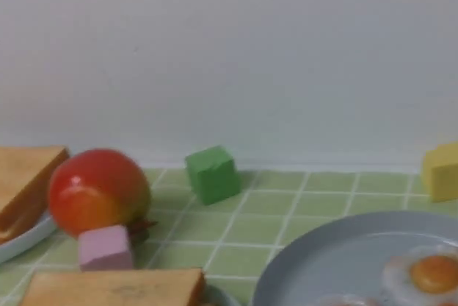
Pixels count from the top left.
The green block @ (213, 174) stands 0.03 metres high.
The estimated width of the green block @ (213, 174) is 0.04 metres.
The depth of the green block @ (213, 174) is 0.58 metres.
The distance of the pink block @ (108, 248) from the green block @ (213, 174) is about 0.13 metres.
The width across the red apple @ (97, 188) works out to 0.08 metres.
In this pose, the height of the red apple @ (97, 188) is 0.08 metres.
